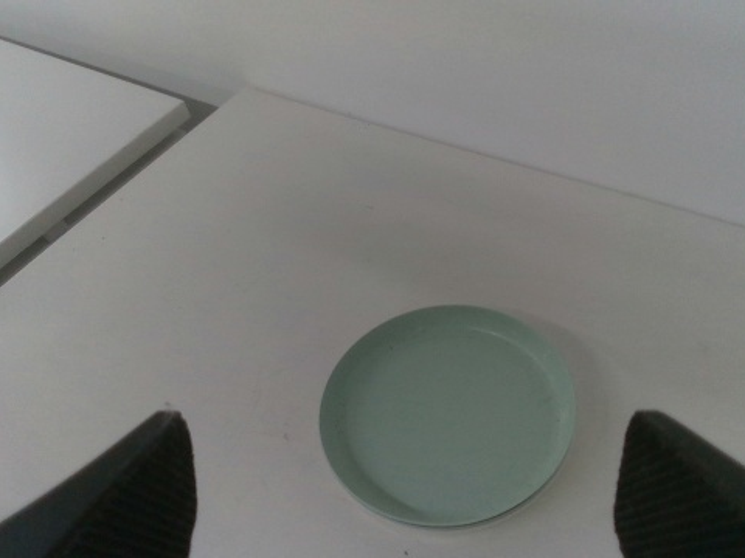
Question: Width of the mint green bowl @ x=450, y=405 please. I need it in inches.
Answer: Around 7.2in

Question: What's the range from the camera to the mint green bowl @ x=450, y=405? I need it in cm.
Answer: Around 52.4cm

